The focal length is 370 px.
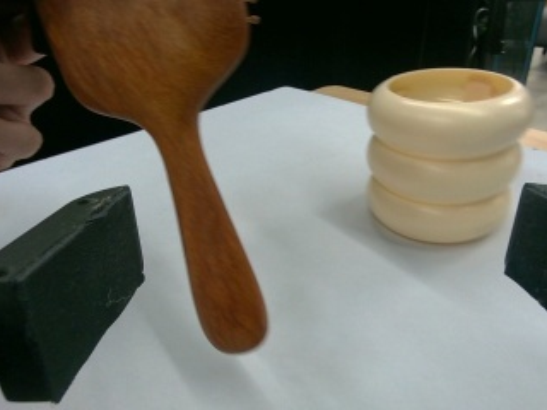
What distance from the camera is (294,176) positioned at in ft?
1.20

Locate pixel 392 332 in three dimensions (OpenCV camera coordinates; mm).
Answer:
(66, 70, 200)

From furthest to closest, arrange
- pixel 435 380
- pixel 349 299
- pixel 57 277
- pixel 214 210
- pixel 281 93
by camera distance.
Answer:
1. pixel 281 93
2. pixel 349 299
3. pixel 435 380
4. pixel 214 210
5. pixel 57 277

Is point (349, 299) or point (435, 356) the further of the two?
point (349, 299)

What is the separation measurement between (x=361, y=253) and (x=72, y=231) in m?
0.21

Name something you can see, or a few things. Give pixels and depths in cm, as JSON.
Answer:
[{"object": "cup", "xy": [447, 152], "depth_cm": 21.4}, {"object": "brush handle", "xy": [212, 248], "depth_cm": 15.1}]

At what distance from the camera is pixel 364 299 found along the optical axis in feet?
0.73

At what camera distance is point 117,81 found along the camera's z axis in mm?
145

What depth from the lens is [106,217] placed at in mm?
78

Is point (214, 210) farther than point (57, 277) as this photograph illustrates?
Yes

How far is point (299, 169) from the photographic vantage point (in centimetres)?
37.6

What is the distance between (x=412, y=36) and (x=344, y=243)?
124.6 cm

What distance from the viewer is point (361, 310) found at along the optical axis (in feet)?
0.71

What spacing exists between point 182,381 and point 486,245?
0.21m

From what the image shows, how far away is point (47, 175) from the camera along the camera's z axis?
432 millimetres

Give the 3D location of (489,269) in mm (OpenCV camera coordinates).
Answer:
(139, 41, 230)

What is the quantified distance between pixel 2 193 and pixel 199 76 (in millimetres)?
369

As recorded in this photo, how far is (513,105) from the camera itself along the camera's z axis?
20.7 centimetres
